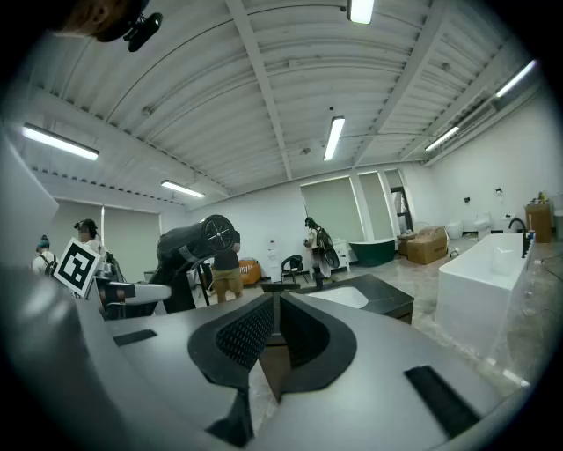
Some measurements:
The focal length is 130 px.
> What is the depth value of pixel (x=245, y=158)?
244 centimetres
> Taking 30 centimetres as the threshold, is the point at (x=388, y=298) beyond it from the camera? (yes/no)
Yes
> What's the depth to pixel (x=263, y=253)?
359 centimetres
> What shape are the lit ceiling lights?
Long and narrow
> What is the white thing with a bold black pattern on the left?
A printed square marker
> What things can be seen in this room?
There are several people, a robot arm, bathtubs, cardboard boxes, window blinds and ceiling lights.
